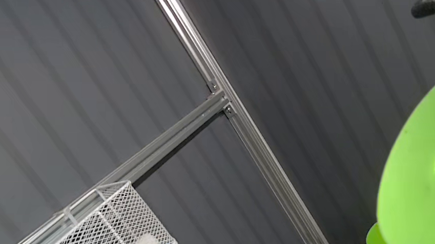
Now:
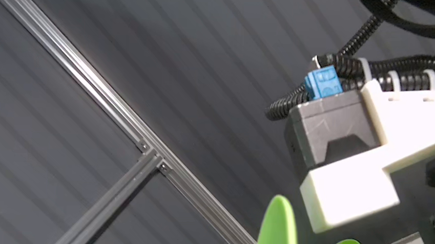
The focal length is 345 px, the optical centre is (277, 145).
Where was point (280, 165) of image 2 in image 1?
[340, 129]
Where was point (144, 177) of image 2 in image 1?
[211, 116]
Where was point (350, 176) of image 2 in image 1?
moved
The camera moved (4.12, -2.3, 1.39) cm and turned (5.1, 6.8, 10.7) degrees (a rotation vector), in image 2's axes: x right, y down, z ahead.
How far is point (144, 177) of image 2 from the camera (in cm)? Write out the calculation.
Match in image 1: (211, 116)
Lens distortion: small
Without the rotation = (211, 116) rotated by (-5.1, -6.8, -10.7) degrees = (166, 163)
Disparity in x = 166 - 144 = 22 px
Pixels from centre = 166 - 277 = -111 px
Depth = (focal length · move right - pixels from centre · move ahead) / disparity = (345 · 4.12 - (-111) · 1.39) / 22 = (1421.4 - (-154.29)) / 22 = 1575.69 / 22 = 71.6 cm
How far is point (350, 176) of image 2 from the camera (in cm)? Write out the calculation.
Match in image 1: it moved, so can't triangulate
Depth by eye ≈ 12.3 cm
